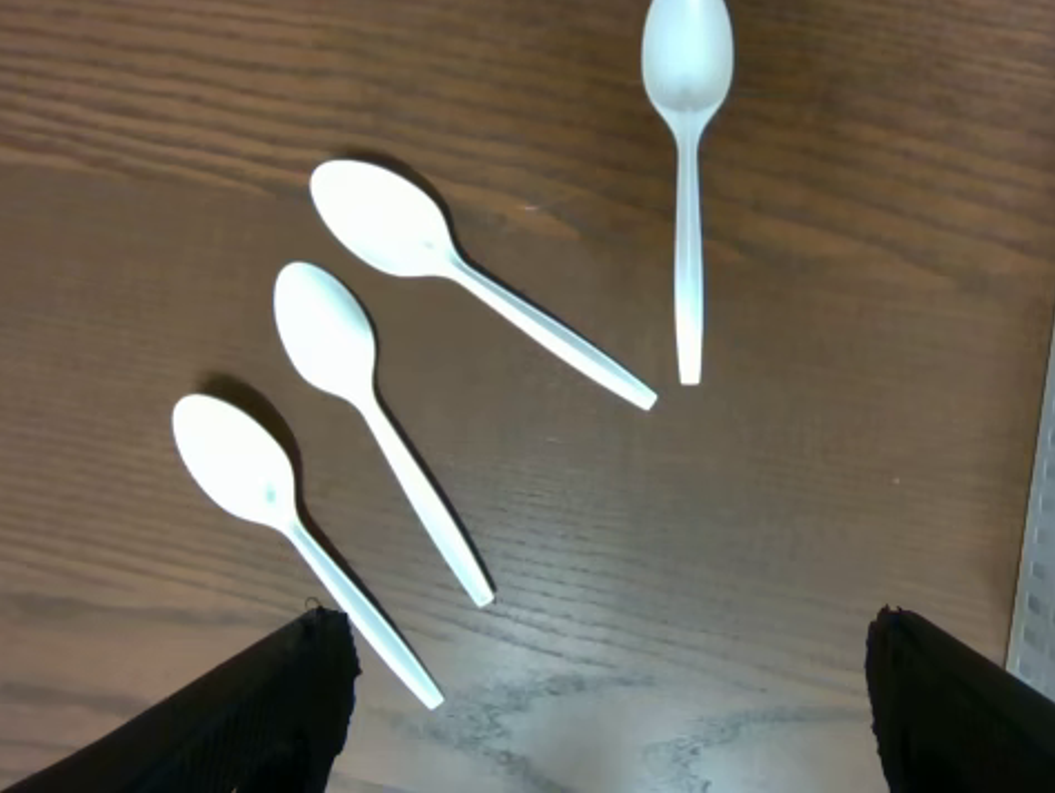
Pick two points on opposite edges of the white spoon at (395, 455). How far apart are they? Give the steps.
Real size ≈ 16.8 cm
Edges: (287, 266), (480, 604)
Apparent size = √((480 − 287)² + (604 − 266)²) = 389 px
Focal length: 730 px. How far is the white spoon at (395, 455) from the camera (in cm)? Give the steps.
Depth = focal length × real size ÷ apparent size = 730 × 16.8 ÷ 389 = 31.5 cm
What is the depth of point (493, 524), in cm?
31.3
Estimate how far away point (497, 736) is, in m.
0.32
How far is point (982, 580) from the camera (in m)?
0.30
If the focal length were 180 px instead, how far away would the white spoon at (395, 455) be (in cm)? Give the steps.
Depth = focal length × real size ÷ apparent size = 180 × 16.8 ÷ 389 = 7.8 cm
